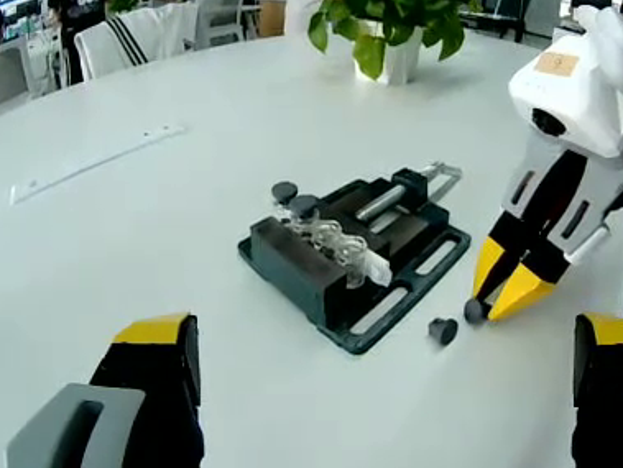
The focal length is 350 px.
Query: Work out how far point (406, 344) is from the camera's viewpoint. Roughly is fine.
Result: 8 inches
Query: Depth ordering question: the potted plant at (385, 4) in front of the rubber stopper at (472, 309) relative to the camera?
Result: no
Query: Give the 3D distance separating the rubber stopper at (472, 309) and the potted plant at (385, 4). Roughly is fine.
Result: 22 inches
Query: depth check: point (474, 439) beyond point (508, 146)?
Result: no
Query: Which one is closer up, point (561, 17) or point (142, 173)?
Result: point (142, 173)
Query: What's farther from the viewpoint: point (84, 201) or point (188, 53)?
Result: point (188, 53)
